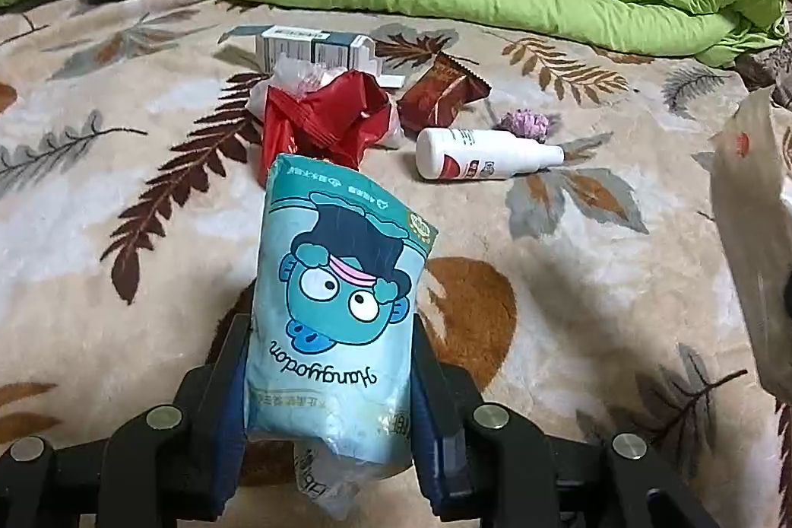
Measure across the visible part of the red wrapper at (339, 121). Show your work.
Real span: about 7.2 cm
Endpoints: (263, 134), (390, 113)
Span in the image = sqrt((390 - 263)^2 + (134 - 113)^2) = 129 px
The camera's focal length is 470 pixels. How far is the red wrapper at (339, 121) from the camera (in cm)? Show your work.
Distance from the camera = focal length * real span / span in the image = 470 * 7.2 / 129 = 26.2 cm
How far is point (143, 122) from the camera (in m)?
0.289
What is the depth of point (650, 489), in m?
0.051
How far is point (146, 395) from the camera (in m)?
0.158
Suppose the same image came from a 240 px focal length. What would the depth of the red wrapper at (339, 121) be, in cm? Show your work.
Distance from the camera = focal length * real span / span in the image = 240 * 7.2 / 129 = 13.4 cm
